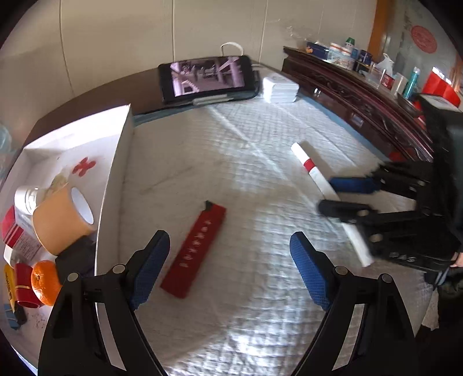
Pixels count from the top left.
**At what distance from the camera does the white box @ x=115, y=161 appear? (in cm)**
13.4 cm.

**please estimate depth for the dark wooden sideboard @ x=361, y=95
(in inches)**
17.7 in.

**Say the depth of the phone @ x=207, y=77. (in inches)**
9.7 in.

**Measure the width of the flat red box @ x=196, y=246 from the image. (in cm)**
1.9 cm.

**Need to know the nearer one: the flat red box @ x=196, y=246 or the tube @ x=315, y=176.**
The flat red box.

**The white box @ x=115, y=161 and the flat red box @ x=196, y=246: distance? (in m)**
0.102 m.

